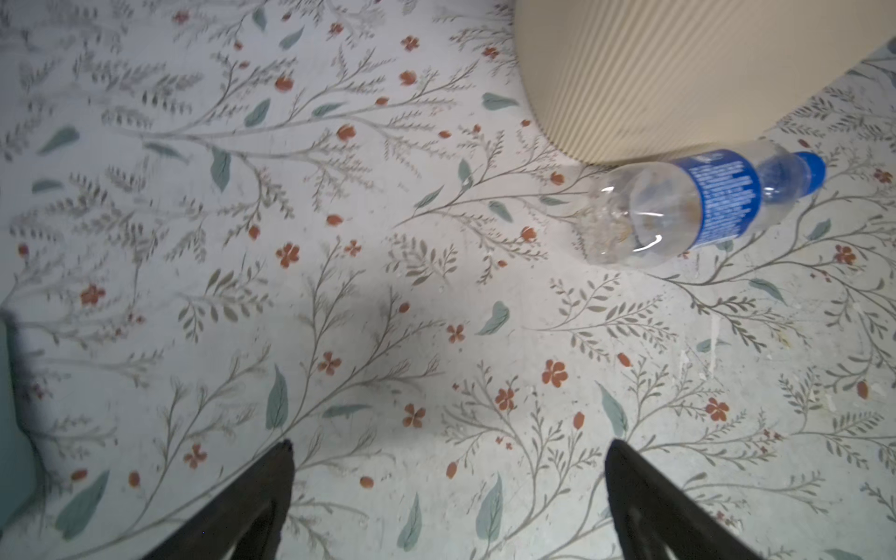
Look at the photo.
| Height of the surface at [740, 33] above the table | 4.2 inches |
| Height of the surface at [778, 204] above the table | 1.7 inches |
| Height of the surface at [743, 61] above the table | 3.6 inches |
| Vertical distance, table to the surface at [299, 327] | 0.0 inches |
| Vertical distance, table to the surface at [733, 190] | 2.3 inches |
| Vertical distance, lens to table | 8.2 inches |
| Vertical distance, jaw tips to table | 4.1 inches |
